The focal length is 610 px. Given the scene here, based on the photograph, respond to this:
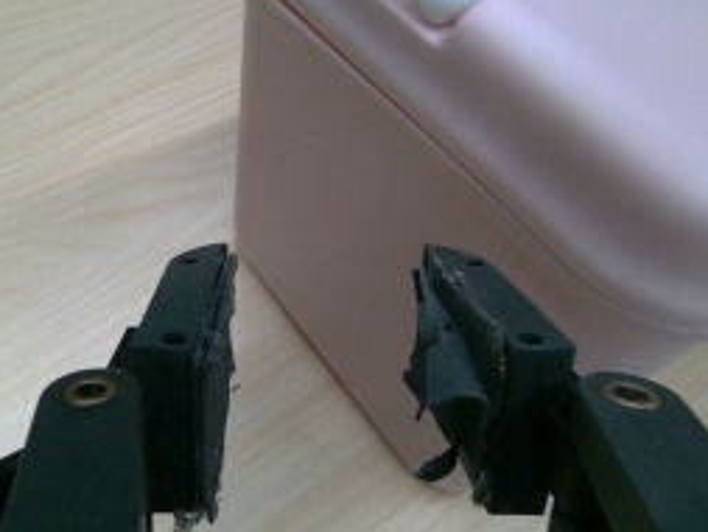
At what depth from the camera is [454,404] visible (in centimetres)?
8.4

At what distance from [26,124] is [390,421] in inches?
8.79

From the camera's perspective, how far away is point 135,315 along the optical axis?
234mm

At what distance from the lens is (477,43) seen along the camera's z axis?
0.401 feet

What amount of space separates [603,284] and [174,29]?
1.019 feet

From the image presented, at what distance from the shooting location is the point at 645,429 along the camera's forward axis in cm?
6.9

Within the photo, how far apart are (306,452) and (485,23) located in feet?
0.506

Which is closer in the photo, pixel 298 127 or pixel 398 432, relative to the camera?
pixel 298 127

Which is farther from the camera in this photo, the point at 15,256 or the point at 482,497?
the point at 15,256

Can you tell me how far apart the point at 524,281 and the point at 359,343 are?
84 millimetres

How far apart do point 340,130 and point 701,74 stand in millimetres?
80

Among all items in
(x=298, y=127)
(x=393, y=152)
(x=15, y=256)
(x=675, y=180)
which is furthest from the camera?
(x=15, y=256)

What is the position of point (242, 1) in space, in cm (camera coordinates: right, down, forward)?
(-7.1, -16.8, 37.9)

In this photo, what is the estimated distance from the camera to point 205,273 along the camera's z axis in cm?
9.2

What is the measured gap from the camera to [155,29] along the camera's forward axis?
0.345m

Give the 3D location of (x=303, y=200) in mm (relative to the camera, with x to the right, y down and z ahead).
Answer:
(-17, -21, 198)

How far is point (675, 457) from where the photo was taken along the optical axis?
0.065m

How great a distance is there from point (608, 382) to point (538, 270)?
0.056 meters

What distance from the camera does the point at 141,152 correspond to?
11.24 inches

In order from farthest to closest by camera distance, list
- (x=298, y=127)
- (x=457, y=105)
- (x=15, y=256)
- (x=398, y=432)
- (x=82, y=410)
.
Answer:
(x=15, y=256) > (x=398, y=432) > (x=298, y=127) > (x=457, y=105) > (x=82, y=410)

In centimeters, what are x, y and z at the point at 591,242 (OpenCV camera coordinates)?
(4.3, -0.4, 11.8)

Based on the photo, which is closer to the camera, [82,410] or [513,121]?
[82,410]

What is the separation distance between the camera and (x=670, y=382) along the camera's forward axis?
0.886 feet
